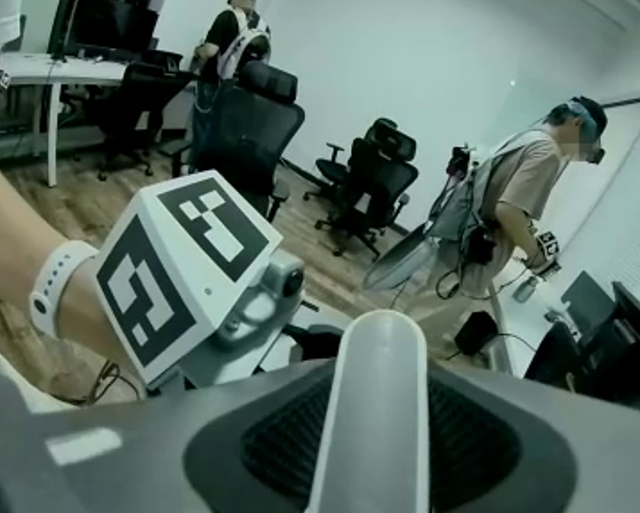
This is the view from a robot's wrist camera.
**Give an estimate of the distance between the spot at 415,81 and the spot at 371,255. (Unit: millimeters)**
Approximately 1934mm.

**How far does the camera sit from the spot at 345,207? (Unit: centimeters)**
Close to 221.8cm.

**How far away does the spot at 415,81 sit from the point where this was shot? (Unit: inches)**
Maybe 95.7in.

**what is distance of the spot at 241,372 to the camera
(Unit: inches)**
Maybe 5.2in.

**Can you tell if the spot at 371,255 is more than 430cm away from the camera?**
No

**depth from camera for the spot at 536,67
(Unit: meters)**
1.813m.

